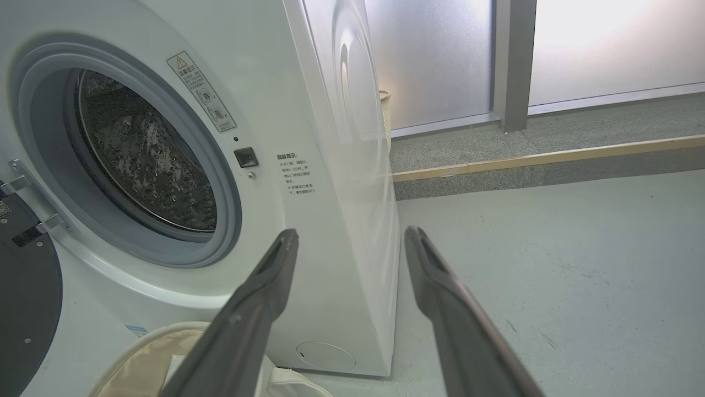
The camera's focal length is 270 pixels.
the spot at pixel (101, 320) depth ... 827 millimetres
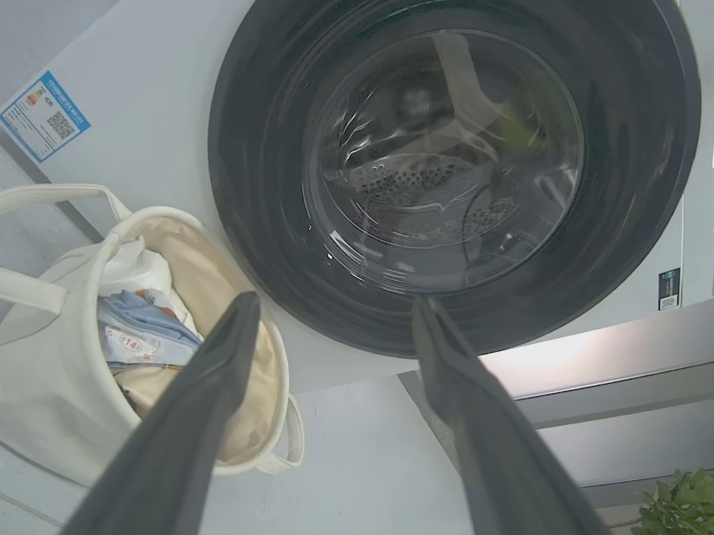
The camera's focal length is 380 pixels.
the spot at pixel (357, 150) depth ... 445 millimetres
